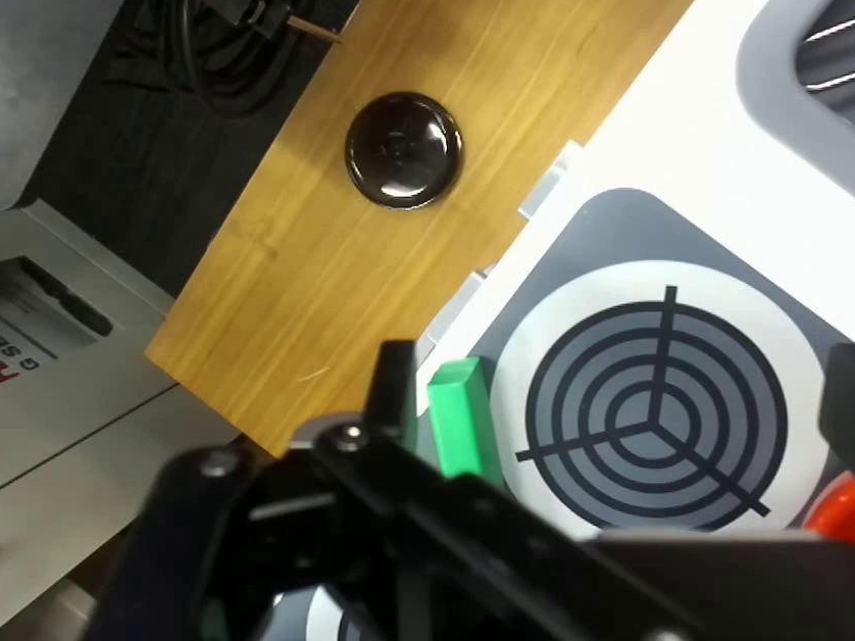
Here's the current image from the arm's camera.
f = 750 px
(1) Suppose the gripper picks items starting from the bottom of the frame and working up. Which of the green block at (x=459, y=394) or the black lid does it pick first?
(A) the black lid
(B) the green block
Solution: (B) the green block
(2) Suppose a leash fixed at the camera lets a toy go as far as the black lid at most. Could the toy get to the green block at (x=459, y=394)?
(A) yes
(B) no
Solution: (A) yes
